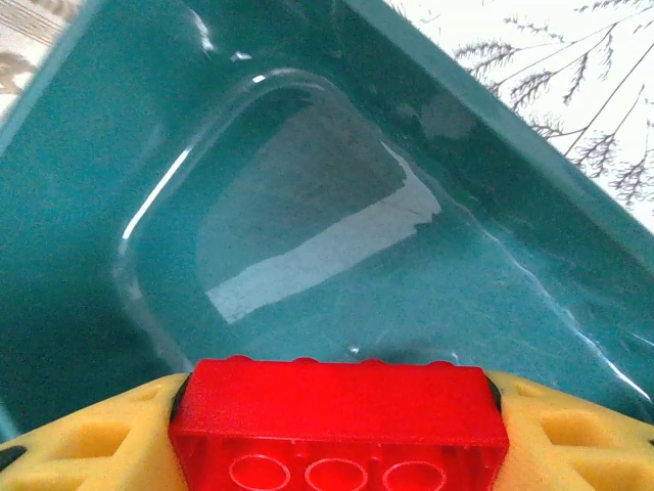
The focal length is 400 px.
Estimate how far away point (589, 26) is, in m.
0.133
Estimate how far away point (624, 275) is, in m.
0.088
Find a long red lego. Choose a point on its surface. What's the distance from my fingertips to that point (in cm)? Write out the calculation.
Where the fingertips would meet: pixel (335, 397), depth ≈ 9.3 cm
Long red lego: pixel (337, 421), depth ≈ 6.6 cm
Ahead = object depth − fingertip depth = 6.6 − 9.3 = -2.7 cm
Right of the fingertips ≈ 0.0 cm
Down from the fingertips ≈ -0.6 cm
Straight-line distance = √(ahead² + right² + down²) = √((-2.7)² + 0.0² + (-0.6)²) = 2.8 cm
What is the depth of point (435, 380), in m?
0.073
